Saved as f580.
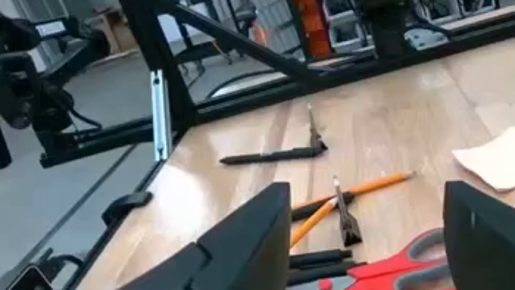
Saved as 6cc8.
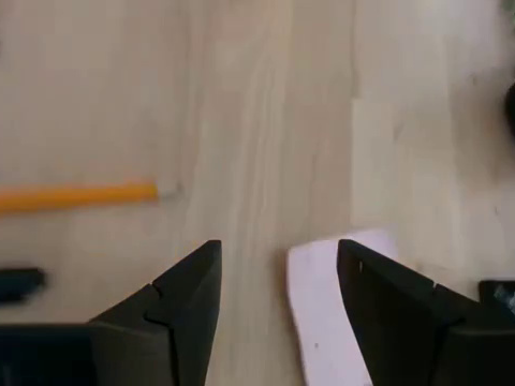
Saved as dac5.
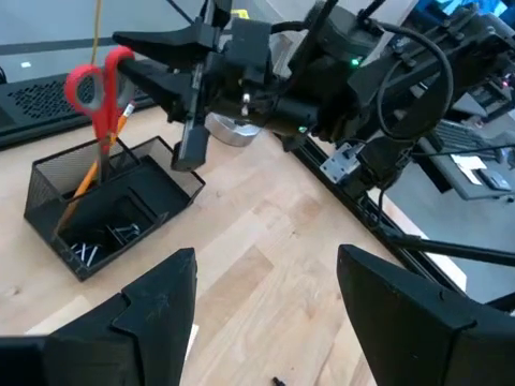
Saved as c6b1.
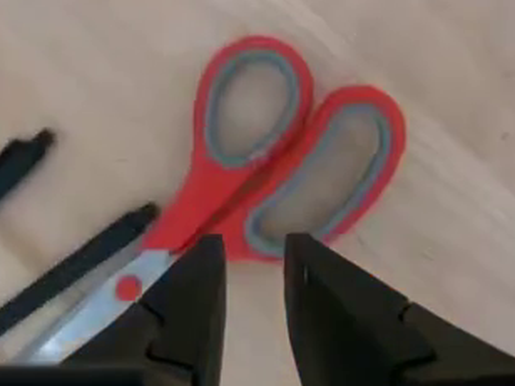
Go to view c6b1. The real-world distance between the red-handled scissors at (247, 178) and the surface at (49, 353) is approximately 111 millimetres.
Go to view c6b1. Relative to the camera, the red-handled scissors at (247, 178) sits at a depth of 186 millimetres.
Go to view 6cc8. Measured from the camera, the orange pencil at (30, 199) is 128 millimetres away.
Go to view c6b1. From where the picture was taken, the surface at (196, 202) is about 190 millimetres away.
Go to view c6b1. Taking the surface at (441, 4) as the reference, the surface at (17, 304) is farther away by 34 millimetres.
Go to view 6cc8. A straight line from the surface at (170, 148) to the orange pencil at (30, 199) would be 61 millimetres long.
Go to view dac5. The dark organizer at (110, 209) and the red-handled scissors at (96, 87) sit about 170 millimetres from each other.
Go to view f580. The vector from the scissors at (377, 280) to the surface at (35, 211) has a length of 2973 millimetres.
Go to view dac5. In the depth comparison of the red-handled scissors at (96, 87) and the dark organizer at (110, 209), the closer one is the red-handled scissors.
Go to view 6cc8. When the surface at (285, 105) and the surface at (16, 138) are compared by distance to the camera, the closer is the surface at (16, 138).
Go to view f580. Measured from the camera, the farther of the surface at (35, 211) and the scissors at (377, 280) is the surface at (35, 211).
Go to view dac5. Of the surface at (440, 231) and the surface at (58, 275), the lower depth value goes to the surface at (58, 275).
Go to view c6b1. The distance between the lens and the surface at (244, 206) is 188 millimetres.
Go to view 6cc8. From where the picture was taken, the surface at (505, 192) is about 269 millimetres away.
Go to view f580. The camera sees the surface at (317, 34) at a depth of 2593 millimetres.
